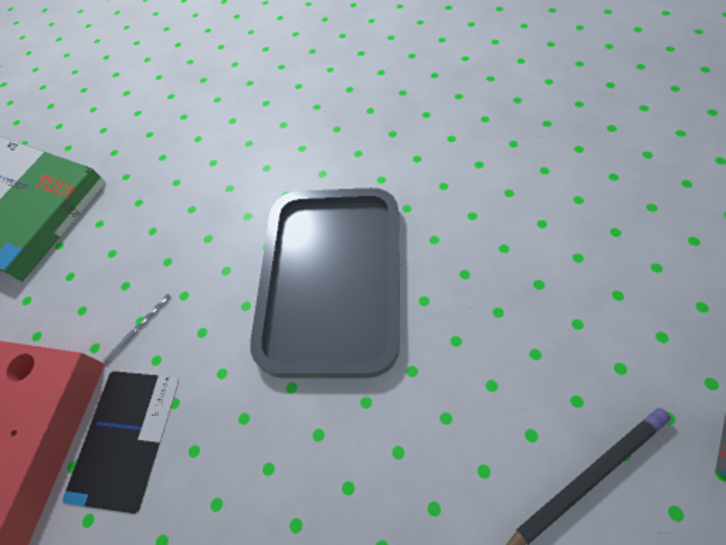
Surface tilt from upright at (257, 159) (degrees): 90 deg
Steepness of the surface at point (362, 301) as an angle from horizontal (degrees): 0 deg
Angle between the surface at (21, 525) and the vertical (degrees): 0 deg
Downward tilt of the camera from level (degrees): 62 deg
